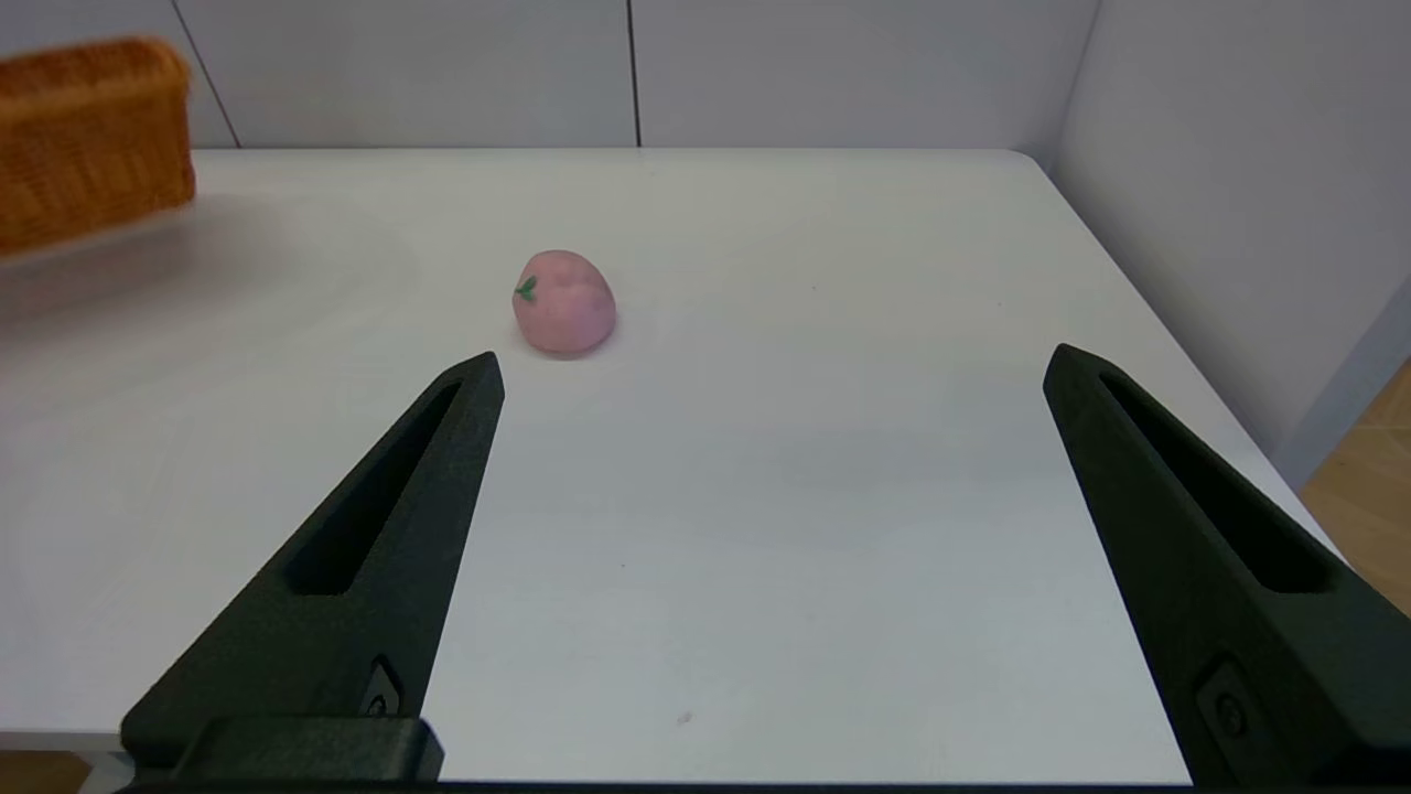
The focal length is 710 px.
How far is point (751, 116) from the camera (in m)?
0.654
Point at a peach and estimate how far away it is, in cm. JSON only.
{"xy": [562, 300], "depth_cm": 40.6}
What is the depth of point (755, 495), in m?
0.338
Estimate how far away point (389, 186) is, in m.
0.625
